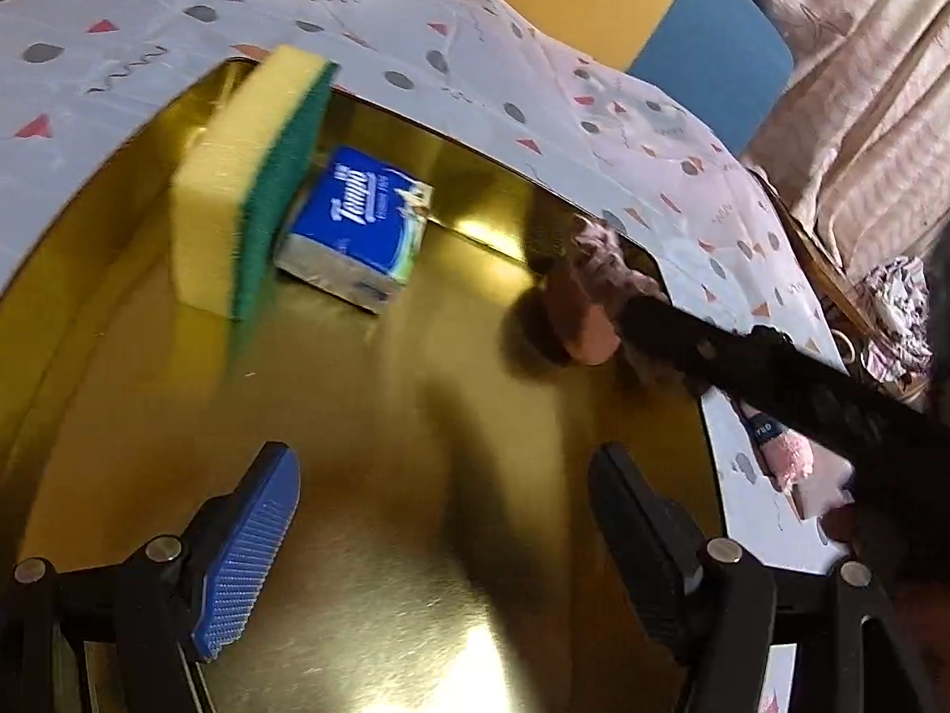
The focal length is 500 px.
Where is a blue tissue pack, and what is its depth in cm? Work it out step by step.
Pixel: (352, 242)
Edge pixels: (304, 202), (415, 256)
Apparent size = √((415 − 304)² + (256 − 202)²) = 123 px
Actual size ≈ 5.2 cm
Depth = focal length × actual size / apparent size = 500 × 5.2 / 123 = 21.1 cm
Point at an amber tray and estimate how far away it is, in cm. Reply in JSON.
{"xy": [442, 638], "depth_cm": 15.3}
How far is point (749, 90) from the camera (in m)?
0.891
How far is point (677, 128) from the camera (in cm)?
73.4
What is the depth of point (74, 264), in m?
0.138
